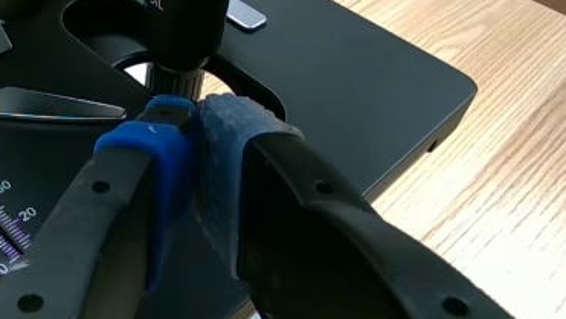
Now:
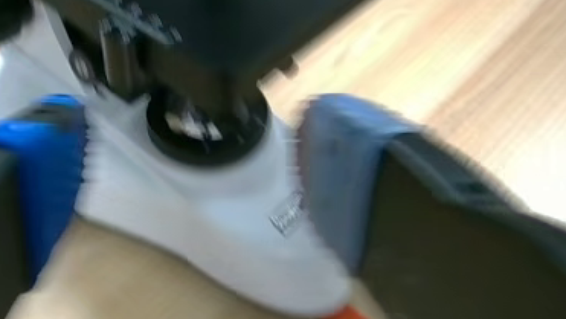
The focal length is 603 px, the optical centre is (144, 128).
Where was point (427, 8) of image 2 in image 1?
hidden
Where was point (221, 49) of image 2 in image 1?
[152, 314]
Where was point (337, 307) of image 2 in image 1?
out of view
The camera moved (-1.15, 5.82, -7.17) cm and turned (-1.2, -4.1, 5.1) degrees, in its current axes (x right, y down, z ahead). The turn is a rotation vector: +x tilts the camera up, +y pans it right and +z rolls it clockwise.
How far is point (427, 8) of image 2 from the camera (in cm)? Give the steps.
Match in image 1: hidden, so can't triangulate
Depth ≈ 50.7 cm
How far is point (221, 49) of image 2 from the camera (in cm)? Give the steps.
Match in image 1: (152, 314)
Lens distortion: small
Corrected for the turn = (152, 314) rotated by (1.2, 4.1, -5.1) degrees = (211, 298)
Disparity in y = 298 − 49 = 249 px
Pixels from centre = 298 − 128 = 170 px
Depth = (focal length × move down − pixels from centre × move ahead) / disparity = (603 × 5.82 − 170 × (-7.17)) / 249 = (3509.46 − (-1218.9)) / 249 = 4728.36 / 249 = 19.0 cm
